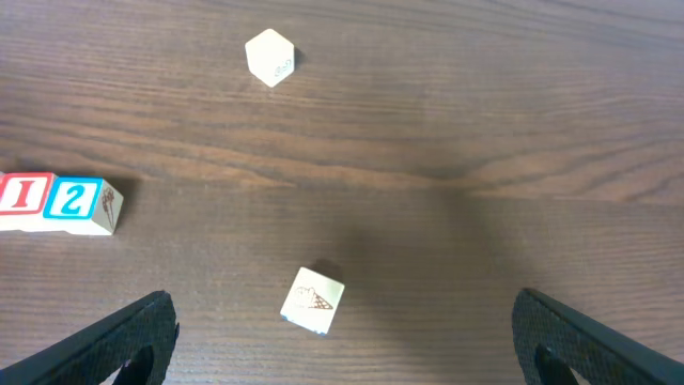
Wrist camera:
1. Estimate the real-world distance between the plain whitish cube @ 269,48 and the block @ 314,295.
20.4 cm
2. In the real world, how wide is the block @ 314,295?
2.9 cm
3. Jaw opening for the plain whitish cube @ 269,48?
4.3 cm
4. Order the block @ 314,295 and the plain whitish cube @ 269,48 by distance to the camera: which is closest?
The block
